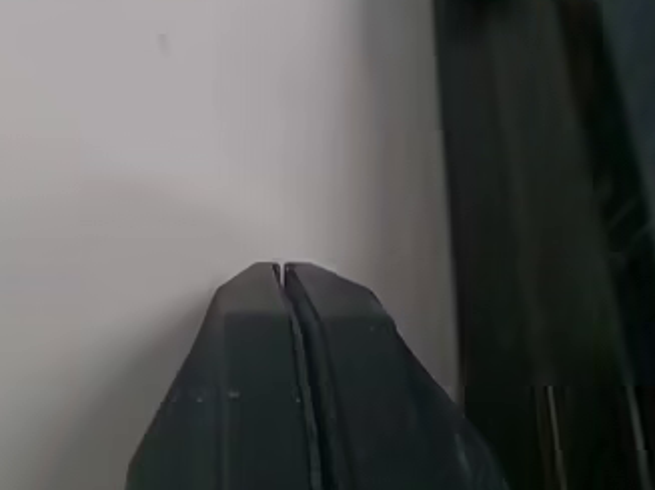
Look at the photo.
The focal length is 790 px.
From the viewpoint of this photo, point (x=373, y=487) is 6 centimetres away.
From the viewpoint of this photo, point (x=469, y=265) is 11 centimetres away.
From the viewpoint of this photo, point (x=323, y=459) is 6 centimetres away.
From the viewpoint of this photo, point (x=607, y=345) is 9 centimetres away.
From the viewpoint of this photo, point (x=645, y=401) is 8 centimetres away.
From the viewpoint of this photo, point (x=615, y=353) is 9 centimetres away.
